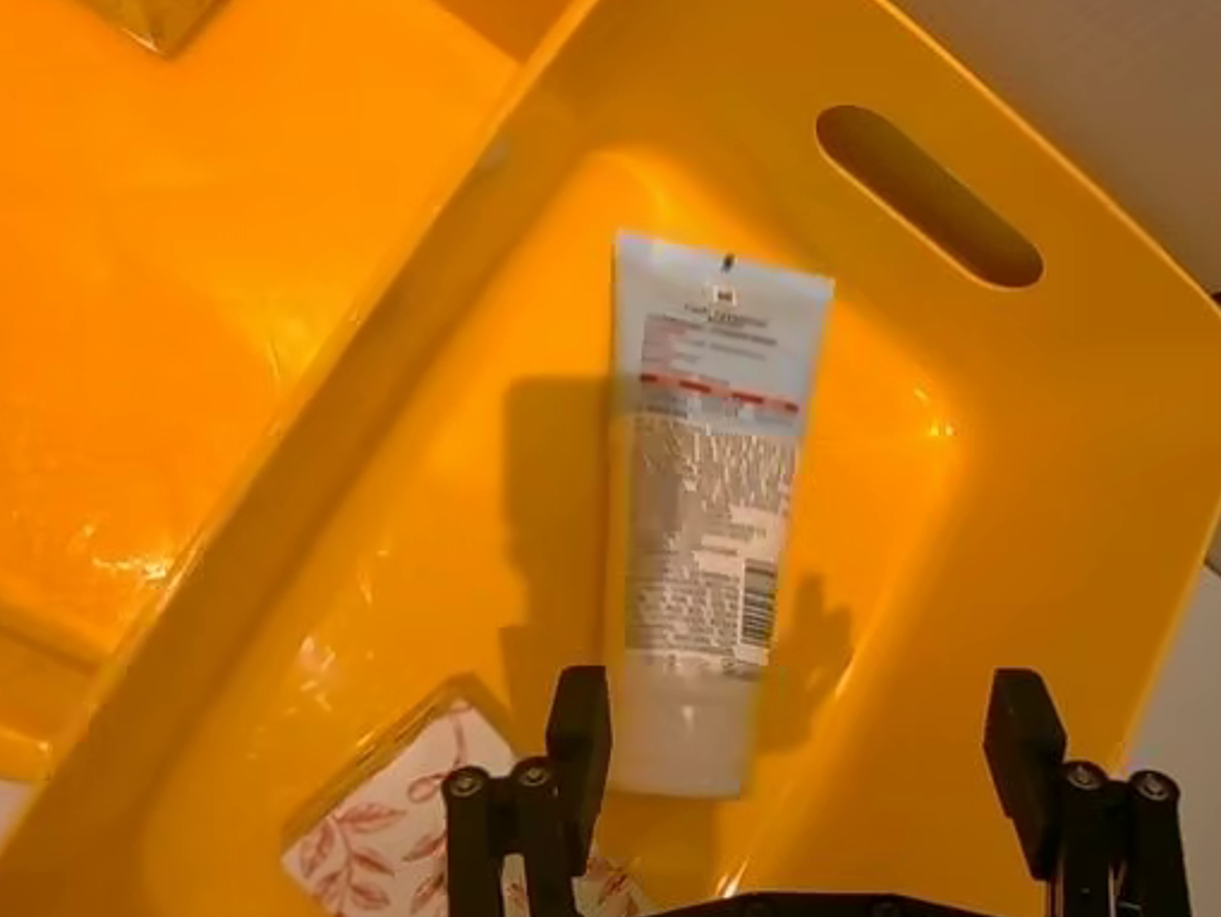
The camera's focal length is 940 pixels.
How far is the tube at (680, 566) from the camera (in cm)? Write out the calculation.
Actual size ≈ 16.8 cm
Edge pixels: (648, 792), (725, 254)
Size in the image = √((725 − 648)² + (792 − 254)²) = 543 px
Depth = focal length × actual size / size in the image = 940 × 16.8 / 543 = 29.1 cm
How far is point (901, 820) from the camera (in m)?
0.291
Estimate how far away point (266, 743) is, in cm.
26.7
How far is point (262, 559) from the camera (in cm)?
22.8
